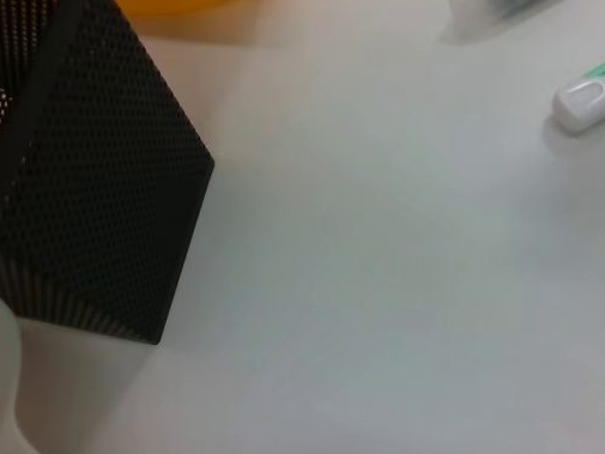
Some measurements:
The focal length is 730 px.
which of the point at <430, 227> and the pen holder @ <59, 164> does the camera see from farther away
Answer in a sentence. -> Of the point at <430, 227> and the pen holder @ <59, 164>, the one with the larger depth is the point at <430, 227>.
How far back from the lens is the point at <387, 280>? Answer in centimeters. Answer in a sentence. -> Measured from the camera, the point at <387, 280> is 24.1 cm away.
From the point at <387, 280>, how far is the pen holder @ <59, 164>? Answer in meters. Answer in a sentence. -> Going straight from the point at <387, 280> to the pen holder @ <59, 164> covers 0.114 m.
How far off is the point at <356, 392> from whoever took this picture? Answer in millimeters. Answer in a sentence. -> The z-distance from the camera to the point at <356, 392> is 228 mm.
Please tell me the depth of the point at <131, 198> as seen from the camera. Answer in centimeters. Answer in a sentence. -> From the viewpoint of this photo, the point at <131, 198> is 20.9 cm away.
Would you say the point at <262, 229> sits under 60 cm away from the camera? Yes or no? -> Yes.
